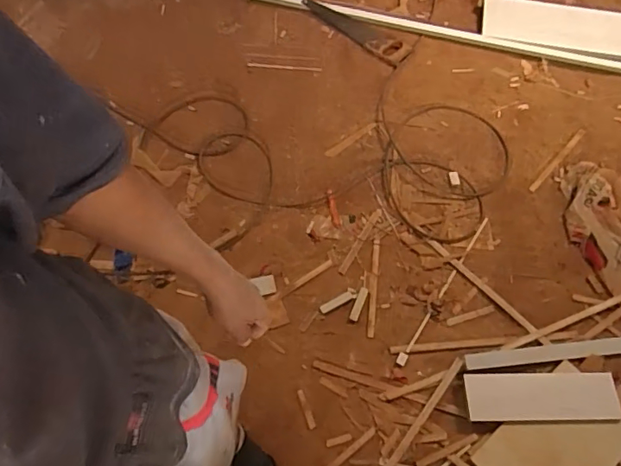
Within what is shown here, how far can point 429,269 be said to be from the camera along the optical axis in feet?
4.45

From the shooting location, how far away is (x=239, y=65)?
159.7 cm

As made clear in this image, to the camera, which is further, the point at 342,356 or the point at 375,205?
the point at 375,205

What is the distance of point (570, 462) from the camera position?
111.9cm

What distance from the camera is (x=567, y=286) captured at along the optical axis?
134.5 cm

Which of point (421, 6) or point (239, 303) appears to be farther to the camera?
point (421, 6)

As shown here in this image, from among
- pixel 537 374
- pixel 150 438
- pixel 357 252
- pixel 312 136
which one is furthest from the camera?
pixel 312 136

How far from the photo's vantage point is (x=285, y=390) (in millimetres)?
1216

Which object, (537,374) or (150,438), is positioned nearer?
(150,438)

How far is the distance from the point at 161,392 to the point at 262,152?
3.561ft

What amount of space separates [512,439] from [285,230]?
2.516ft

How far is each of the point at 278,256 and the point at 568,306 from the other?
0.78m

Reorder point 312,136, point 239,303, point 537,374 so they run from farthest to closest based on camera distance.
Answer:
point 312,136 > point 537,374 > point 239,303

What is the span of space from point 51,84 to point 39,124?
2.3 cm

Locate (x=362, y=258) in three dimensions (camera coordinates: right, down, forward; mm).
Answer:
(141, 71, 1366)

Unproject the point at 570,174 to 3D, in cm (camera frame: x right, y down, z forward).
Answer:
(77.3, -17.4, 149.7)

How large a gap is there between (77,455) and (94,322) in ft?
0.29

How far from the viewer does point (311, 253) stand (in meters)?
1.37

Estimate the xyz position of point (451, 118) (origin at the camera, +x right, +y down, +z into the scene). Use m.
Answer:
(0.440, -0.358, 1.578)

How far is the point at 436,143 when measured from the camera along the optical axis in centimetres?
154.6

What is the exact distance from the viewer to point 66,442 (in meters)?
0.30

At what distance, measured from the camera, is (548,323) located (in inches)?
50.49

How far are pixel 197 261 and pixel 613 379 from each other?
45.39 inches
